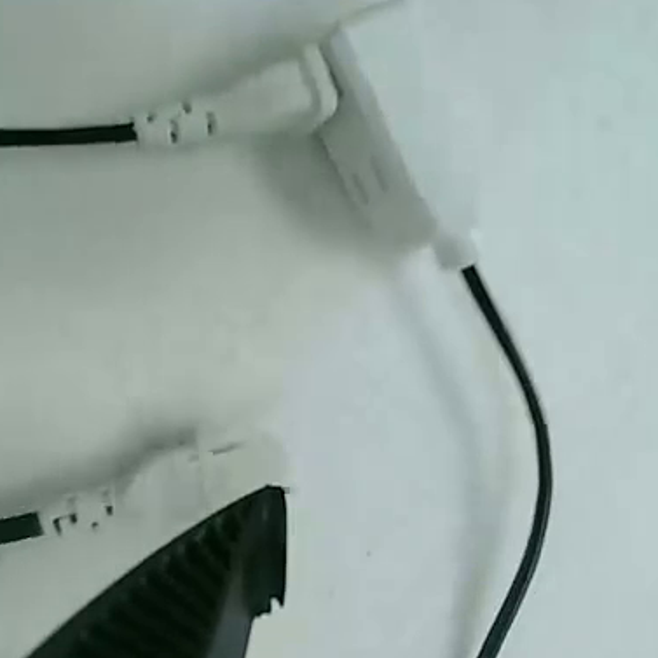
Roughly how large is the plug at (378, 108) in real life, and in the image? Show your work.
Physical span ≈ 4.9 cm
Opposite edges: (348, 19), (424, 244)
Span in pixels = √((424 - 348)² + (244 - 19)²) = 237 px
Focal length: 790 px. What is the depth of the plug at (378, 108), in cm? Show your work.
Depth = focal length × physical span / span in pixels = 790 × 4.9 / 237 = 16.3 cm
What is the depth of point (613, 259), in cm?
20.9
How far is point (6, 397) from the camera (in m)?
0.169
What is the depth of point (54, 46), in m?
0.165
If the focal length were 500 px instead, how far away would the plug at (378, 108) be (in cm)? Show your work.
Depth = focal length × physical span / span in pixels = 500 × 4.9 / 237 = 10.3 cm
